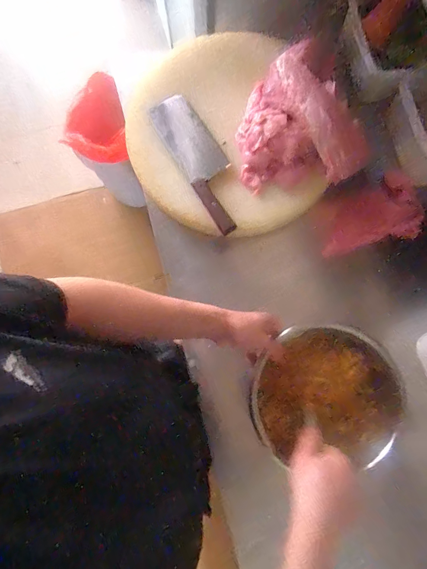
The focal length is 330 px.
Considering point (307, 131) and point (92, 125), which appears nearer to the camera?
point (307, 131)

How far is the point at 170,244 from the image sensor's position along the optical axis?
0.649m

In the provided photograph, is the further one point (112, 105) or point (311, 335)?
point (112, 105)

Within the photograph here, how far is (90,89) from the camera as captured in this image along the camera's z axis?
1.092 metres

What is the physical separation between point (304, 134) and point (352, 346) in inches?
14.43

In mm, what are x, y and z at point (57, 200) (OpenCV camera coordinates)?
(-678, -366, 1435)

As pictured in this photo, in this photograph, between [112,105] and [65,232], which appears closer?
[112,105]

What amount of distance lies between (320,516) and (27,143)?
1.707m

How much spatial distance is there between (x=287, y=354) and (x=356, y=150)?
0.381m

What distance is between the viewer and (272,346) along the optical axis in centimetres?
50.9

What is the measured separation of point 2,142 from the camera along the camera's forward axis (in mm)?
1482

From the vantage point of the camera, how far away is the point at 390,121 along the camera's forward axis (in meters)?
0.589

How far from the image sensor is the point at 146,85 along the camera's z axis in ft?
2.177

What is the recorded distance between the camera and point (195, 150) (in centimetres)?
62.4

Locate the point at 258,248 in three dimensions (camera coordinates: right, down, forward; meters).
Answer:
(0.089, -0.070, 0.648)

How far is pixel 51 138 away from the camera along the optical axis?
1451 millimetres

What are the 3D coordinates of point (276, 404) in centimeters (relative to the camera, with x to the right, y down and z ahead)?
(10.2, 19.4, 53.2)

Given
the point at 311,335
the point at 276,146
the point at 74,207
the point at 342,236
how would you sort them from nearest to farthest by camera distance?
the point at 311,335 < the point at 276,146 < the point at 342,236 < the point at 74,207

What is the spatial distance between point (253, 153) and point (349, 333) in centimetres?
34.9

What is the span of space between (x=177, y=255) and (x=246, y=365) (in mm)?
248

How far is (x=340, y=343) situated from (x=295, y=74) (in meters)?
0.458

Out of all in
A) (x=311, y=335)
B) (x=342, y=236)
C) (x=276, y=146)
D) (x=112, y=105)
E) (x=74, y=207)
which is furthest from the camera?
(x=74, y=207)

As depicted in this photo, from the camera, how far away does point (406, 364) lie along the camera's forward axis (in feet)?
2.019
